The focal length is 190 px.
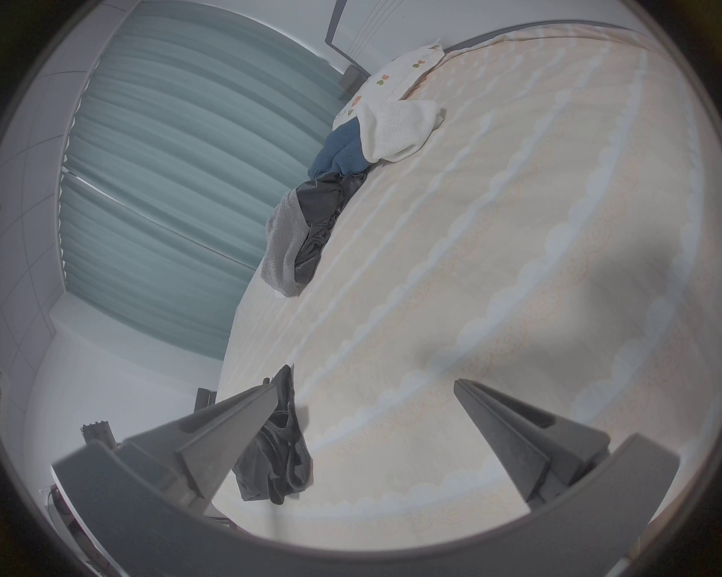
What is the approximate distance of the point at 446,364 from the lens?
0.405 ft

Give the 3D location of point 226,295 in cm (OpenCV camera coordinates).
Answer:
(-134.2, 6.9, 173.0)

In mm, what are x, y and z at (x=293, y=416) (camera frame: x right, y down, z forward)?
(-90, 171, 224)

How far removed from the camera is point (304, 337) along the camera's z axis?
0.301 metres

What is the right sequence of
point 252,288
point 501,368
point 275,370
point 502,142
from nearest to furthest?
point 501,368 < point 502,142 < point 275,370 < point 252,288

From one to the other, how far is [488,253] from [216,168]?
5.599ft

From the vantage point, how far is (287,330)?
36.6 centimetres

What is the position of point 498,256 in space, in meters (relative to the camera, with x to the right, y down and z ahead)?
(0.098, -0.023, 0.120)

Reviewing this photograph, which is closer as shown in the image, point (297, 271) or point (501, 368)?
point (501, 368)

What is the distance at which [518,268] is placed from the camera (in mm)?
106

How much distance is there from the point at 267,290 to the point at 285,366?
447mm

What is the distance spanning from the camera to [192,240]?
4.305 ft

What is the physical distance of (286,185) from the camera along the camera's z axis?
1.327 metres

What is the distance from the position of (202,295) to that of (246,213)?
99.7 centimetres

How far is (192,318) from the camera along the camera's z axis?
68.96 inches

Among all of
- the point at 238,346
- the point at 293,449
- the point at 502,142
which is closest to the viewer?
the point at 502,142

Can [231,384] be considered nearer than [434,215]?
No

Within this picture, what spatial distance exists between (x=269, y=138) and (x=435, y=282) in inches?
61.45

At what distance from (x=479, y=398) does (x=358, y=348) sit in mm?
140

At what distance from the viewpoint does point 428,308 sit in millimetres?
154

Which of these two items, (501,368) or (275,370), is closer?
(501,368)

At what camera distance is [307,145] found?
1.192 meters

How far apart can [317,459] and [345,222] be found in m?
0.365
